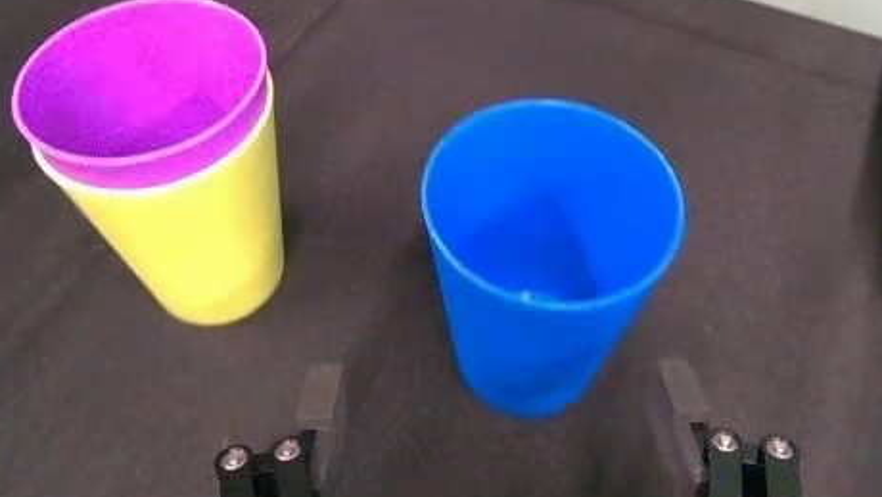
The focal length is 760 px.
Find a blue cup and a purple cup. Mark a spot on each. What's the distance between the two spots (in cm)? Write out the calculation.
Blue cup: pixel (551, 202), depth ~ 22.7 cm
Purple cup: pixel (146, 89), depth ~ 22.9 cm
Gap across the image ~ 12.7 cm
Depth gap = 22.9 - 22.7 = 0.2 cm
Total distance = sqrt(gap across the image**2 + depth gap**2) = sqrt(12.7**2 + 0.2**2) = 12.7 cm
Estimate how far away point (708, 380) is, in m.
0.237
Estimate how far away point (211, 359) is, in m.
0.240
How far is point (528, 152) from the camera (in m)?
0.214
